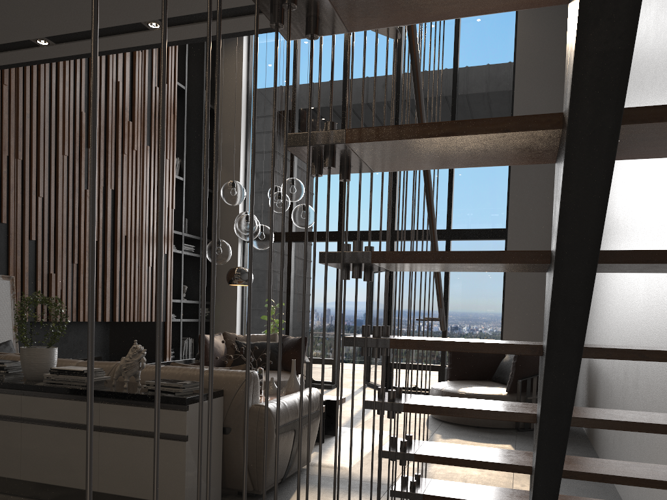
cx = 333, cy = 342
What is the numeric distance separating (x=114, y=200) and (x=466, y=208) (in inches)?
194

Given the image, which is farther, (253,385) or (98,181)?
(98,181)

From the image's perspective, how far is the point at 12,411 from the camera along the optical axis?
3.46 meters

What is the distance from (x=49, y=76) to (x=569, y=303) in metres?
6.52

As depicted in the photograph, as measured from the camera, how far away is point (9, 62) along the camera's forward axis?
11.4 feet

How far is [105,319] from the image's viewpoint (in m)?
6.91

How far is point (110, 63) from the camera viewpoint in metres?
6.77

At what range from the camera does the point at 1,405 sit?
348 centimetres

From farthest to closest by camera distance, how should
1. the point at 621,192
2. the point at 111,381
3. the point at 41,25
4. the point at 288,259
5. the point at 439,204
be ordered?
the point at 288,259
the point at 439,204
the point at 621,192
the point at 111,381
the point at 41,25

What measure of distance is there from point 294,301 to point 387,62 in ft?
25.8

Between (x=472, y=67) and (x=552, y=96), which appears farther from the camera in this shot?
(x=472, y=67)

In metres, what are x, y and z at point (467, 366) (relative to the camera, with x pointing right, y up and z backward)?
(1.68, -0.30, -7.17)

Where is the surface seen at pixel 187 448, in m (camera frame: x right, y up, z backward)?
(-0.79, -0.57, -3.10)

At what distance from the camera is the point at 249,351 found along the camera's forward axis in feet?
2.99

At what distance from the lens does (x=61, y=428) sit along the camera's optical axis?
11.0 ft

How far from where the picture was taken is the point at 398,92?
8706mm

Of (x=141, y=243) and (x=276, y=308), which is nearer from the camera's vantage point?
(x=141, y=243)

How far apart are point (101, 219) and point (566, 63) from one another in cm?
664

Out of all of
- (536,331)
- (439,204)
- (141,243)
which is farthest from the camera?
(439,204)

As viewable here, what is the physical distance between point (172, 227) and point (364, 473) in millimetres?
5325

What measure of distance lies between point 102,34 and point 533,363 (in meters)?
4.95

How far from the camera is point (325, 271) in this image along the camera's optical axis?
125 centimetres

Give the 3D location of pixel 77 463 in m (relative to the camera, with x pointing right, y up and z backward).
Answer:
(-1.49, -0.70, -3.31)
